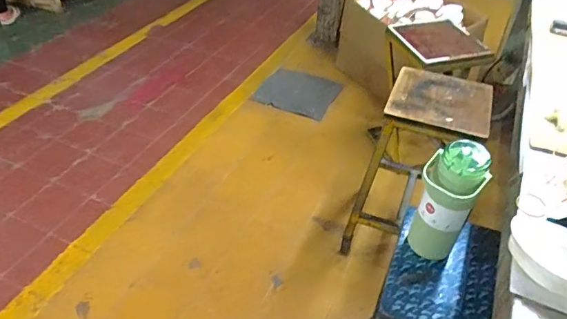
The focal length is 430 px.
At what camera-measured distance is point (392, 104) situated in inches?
46.27

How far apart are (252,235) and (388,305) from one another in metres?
0.849

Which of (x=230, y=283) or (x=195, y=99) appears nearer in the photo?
(x=230, y=283)

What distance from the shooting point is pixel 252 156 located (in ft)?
6.308

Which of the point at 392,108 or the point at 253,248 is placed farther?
the point at 253,248

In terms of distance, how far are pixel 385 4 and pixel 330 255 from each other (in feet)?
4.720

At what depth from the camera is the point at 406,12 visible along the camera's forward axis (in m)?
2.137

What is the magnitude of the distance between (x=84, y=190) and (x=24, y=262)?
378 millimetres

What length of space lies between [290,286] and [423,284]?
668mm

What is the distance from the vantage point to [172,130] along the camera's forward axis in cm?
201.6

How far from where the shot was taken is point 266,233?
1.628 metres

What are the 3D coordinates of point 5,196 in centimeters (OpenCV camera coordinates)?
(-112.7, 14.9, 175.2)

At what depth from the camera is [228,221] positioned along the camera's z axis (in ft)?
5.450

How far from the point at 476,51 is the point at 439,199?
99.9 centimetres

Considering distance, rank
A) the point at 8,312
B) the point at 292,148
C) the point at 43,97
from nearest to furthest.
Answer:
1. the point at 8,312
2. the point at 292,148
3. the point at 43,97

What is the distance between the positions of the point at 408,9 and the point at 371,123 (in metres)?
0.640

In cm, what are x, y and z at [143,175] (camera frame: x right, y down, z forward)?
(-59.8, 6.9, 184.3)

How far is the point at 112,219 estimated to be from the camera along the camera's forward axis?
5.288 feet

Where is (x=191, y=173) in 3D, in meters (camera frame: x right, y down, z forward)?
(-0.394, 0.060, 1.850)

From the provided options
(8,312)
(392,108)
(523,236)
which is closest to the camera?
(523,236)

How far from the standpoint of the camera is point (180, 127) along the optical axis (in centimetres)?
207.7

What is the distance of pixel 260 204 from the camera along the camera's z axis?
1.738m
